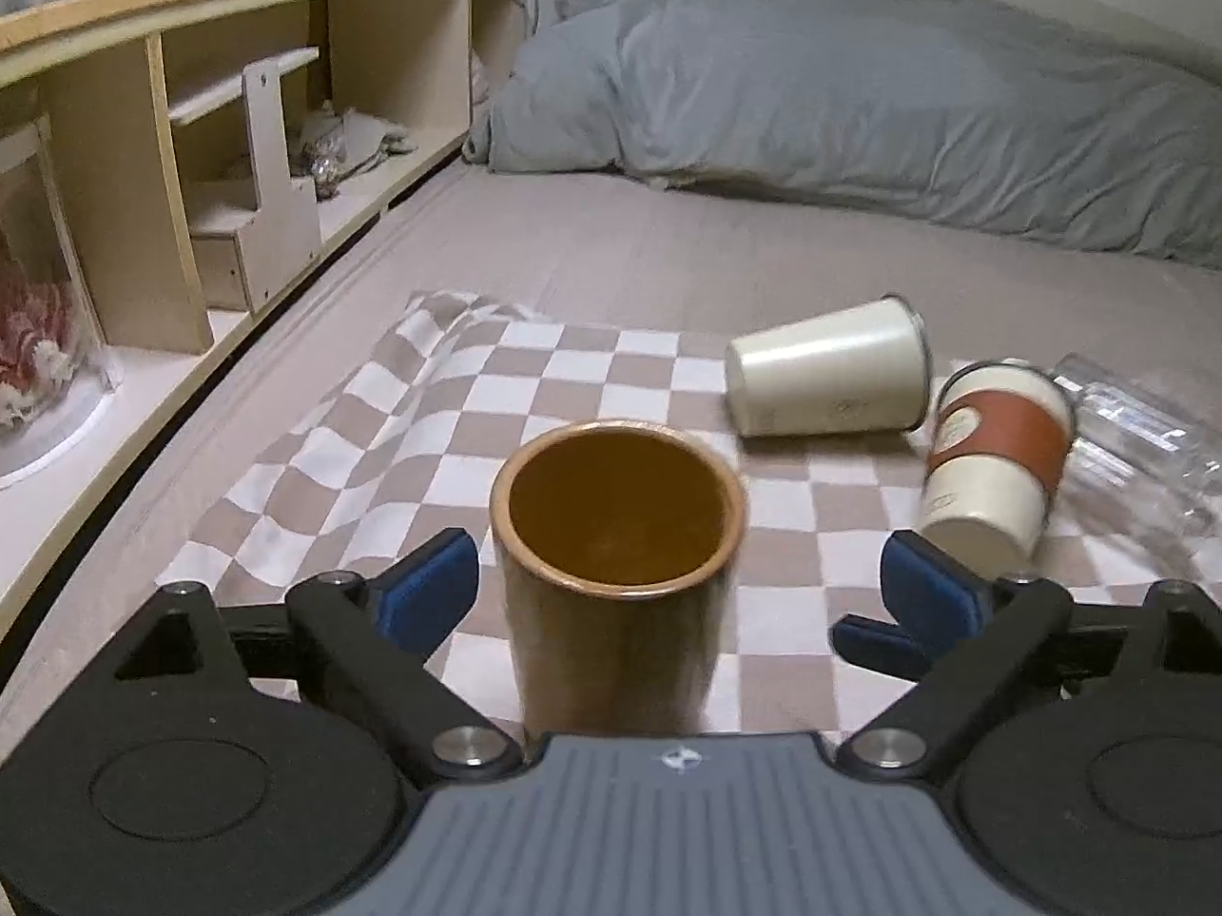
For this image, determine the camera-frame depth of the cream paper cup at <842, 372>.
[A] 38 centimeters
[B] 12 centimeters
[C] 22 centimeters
A
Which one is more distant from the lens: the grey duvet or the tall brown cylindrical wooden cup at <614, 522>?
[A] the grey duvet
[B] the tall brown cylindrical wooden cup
A
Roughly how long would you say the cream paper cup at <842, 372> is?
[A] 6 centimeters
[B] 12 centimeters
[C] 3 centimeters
B
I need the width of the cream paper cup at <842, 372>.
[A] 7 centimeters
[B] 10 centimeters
A
